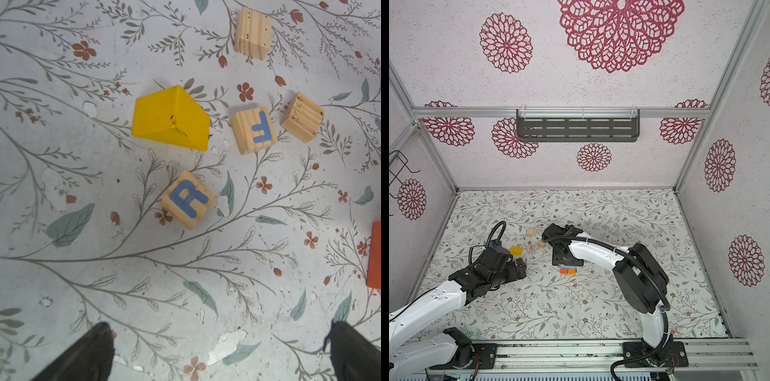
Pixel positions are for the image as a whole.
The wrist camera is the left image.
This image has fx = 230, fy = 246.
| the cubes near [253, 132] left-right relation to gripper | right |
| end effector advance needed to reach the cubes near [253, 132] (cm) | 13 |
